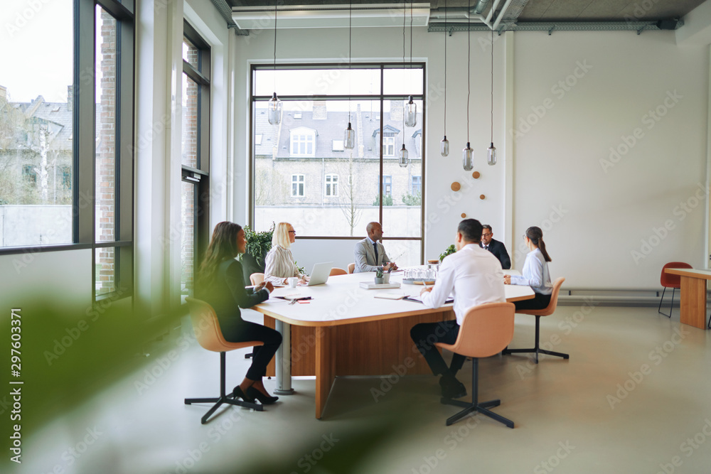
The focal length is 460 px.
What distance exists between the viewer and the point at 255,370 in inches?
132

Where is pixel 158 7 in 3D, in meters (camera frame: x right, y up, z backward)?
(-2.16, 2.52, -5.01)

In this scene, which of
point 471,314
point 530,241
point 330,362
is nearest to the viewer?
point 471,314

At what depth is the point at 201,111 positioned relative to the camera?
712cm

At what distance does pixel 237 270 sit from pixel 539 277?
286cm

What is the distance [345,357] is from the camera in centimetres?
406

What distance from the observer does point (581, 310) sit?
7.05 m

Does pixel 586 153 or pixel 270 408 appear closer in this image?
pixel 270 408

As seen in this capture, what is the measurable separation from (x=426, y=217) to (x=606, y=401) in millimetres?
4469

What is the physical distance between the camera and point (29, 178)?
3.47 metres

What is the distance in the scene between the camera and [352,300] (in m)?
3.53

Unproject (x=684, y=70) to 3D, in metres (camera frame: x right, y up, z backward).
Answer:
(5.30, 2.68, -7.34)

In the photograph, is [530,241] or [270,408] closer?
[270,408]

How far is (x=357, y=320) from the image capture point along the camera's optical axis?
9.69ft

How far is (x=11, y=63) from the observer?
10.7 feet

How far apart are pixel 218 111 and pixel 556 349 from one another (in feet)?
19.2

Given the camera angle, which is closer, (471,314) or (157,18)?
(471,314)

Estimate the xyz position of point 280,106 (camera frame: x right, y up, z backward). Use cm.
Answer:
(-68, 119, -415)

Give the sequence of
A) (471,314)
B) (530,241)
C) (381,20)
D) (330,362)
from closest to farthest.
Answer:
(471,314), (330,362), (530,241), (381,20)

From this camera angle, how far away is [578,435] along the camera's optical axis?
296 cm

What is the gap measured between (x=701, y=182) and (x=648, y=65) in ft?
6.82

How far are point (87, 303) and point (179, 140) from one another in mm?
2387

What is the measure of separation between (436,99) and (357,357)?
500 cm
